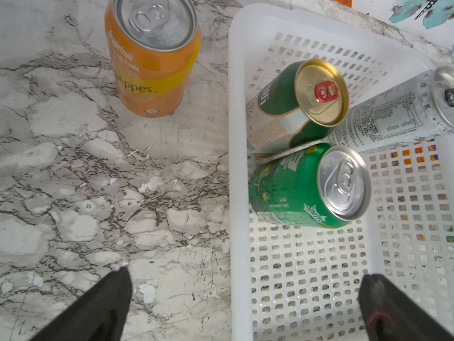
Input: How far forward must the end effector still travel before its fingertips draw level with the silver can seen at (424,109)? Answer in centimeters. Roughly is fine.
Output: 14
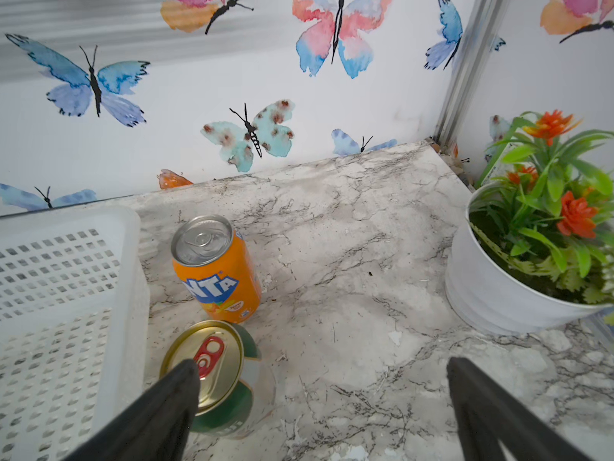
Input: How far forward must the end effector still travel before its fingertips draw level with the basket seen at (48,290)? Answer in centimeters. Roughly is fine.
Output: 16
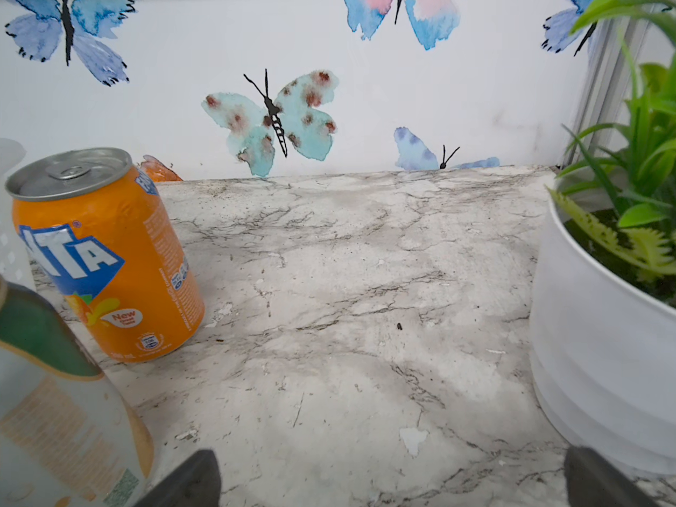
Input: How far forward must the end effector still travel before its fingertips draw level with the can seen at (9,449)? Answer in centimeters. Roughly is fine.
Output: 2
